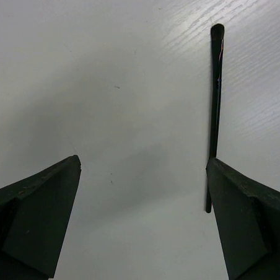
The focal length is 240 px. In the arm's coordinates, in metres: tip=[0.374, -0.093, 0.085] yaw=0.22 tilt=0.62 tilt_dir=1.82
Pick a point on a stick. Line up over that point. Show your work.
Stick: at (217, 88)
Where the gripper would land: (147, 130)
Error right in the picture ≈ 0.060 m
Error up in the picture ≈ 0.039 m
Picture right, in the arm's axes = (cos(yaw), sin(yaw)) = (cos(0.22), sin(0.22)) = (0.976, 0.218)
Picture up, in the arm's axes = (-sin(yaw), cos(yaw)) = (-0.218, 0.976)
Move = error right × picture right + error up × picture up = 0.060 × (0.976, 0.218) + 0.039 × (-0.218, 0.976) = (0.050, 0.051) m
Goal = tip + move = (0.374, -0.093) + (0.050, 0.051) = (0.424, -0.042) m
Length of the move = √(0.050² + 0.051²) = 0.071 m
Lined up to begin with (within 0.02 m)? 0.071 ≥ 0.02, so no
